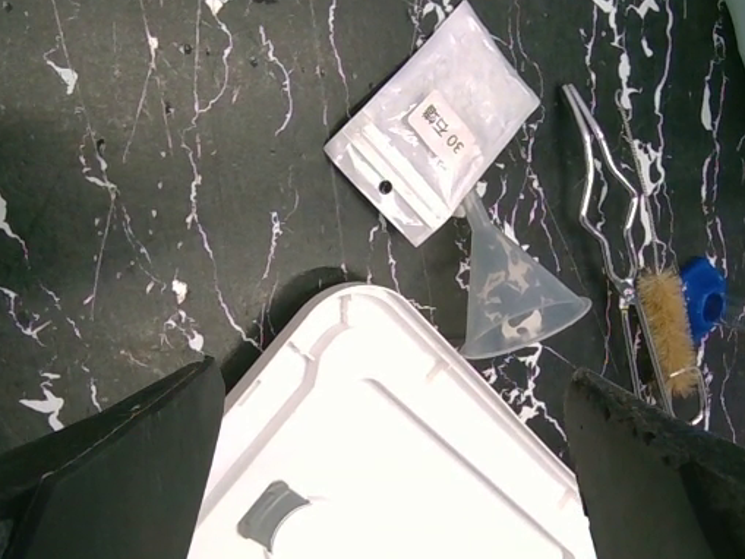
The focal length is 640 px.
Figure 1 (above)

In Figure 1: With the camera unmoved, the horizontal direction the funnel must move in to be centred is left.
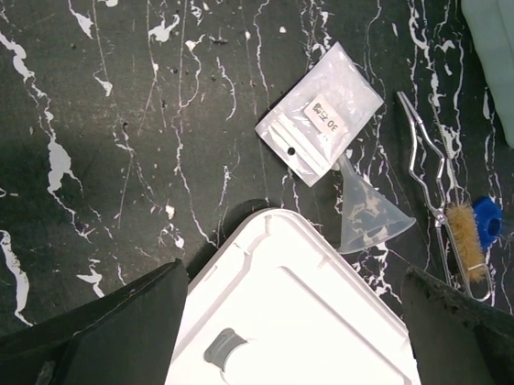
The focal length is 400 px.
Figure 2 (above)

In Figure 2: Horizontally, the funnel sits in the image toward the right.
